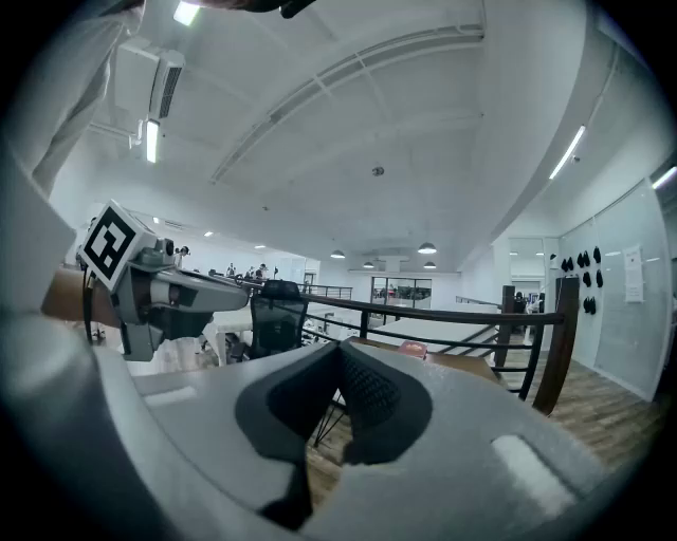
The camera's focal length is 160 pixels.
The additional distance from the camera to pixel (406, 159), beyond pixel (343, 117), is 0.59 m.
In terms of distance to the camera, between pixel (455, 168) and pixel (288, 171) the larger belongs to pixel (288, 171).
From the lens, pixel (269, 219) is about 4.39 m away.
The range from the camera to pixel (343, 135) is 2.20 m.
